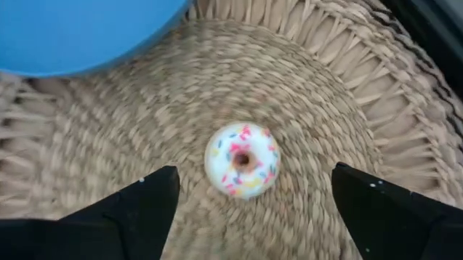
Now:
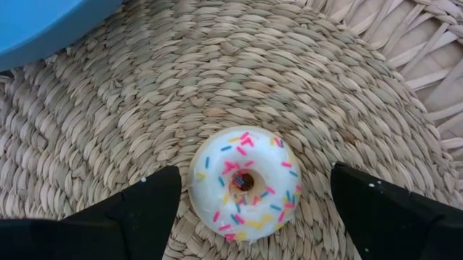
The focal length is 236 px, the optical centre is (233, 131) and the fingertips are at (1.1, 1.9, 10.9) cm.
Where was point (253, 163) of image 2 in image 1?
[249, 146]
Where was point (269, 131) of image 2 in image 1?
[261, 127]
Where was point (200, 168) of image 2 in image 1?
[214, 148]
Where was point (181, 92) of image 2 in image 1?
[200, 96]
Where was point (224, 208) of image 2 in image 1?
[229, 174]
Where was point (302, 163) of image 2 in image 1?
[282, 149]
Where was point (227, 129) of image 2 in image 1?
[232, 124]
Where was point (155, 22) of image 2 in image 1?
[184, 43]
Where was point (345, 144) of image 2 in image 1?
[312, 138]
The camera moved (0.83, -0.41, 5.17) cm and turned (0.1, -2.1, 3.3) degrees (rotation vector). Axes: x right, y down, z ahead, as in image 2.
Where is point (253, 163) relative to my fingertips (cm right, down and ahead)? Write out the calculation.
Match in image 1: (249, 146)
Lens distortion: small
Corrected for the turn = (249, 146) rotated by (-0.1, 2.1, -3.3) degrees = (259, 145)
Shift in y = 145 - 163 = -18 px
Pixels from centre = 145 - 131 = 14 px
Depth = (focal length * move down - pixels from centre * move ahead) / shift = (236 * (-0.41) - 14 * 5.17) / (-18) = (-96.76 - 72.38) / (-18) = -169.14 / (-18) = 9.4 cm
Right of the camera = (x - centre x) * depth / focal length = (253 - 233) * 9.4 / 236 = 0.8 cm
Down from the camera = (y - centre y) * depth / focal length = (163 - 131) * 9.4 / 236 = 1.3 cm
Offset = (right, down, depth) - fingertips = (0.8, 1.3, 9.4) - (1.1, 1.9, 10.9) = (-0.3, -0.6, -1.5) cm
Between the fingers? maybe
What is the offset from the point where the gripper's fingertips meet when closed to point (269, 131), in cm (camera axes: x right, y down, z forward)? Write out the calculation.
Match in image 1: (261, 127)
Lens distortion: small
Corrected for the turn = (261, 127) rotated by (-0.1, 2.1, -3.3) degrees = (270, 126)
Shift in y = 126 - 131 = -5 px, too small to triangulate
Depth: about 10.4 cm
Right of the camera = (x - centre x) * depth / focal length = (269 - 233) * 10.4 / 236 = 1.6 cm
Down from the camera = (y - centre y) * depth / focal length = (131 - 131) * 10.4 / 236 = 0.0 cm
Offset = (right, down, depth) - fingertips = (1.6, 0.0, 10.4) - (1.1, 1.9, 10.9) = (0.5, -1.9, -0.5) cm
Between the fingers? no
